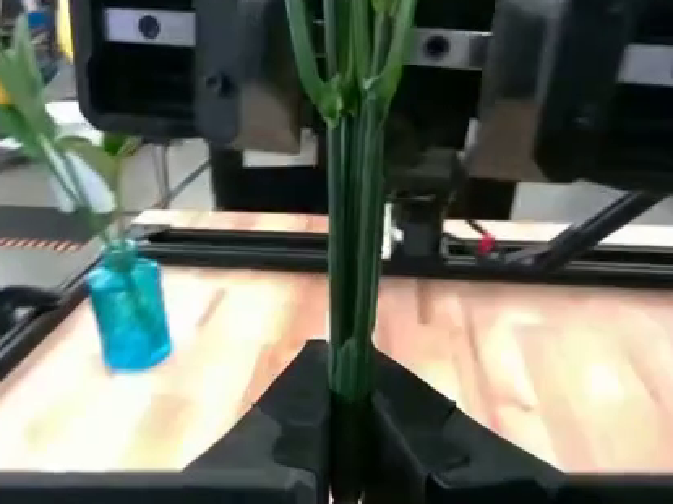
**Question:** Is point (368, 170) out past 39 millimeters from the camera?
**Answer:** yes

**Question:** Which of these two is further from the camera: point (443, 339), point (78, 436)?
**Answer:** point (443, 339)

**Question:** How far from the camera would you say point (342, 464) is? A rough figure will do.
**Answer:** 84 millimeters

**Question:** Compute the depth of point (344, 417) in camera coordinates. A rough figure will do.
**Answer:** 87 millimeters

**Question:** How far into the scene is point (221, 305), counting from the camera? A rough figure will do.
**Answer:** 544 millimeters

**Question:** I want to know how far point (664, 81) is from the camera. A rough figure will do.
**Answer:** 106 millimeters

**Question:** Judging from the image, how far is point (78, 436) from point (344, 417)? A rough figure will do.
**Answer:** 362 millimeters

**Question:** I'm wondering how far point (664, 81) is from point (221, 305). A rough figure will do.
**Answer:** 483 millimeters

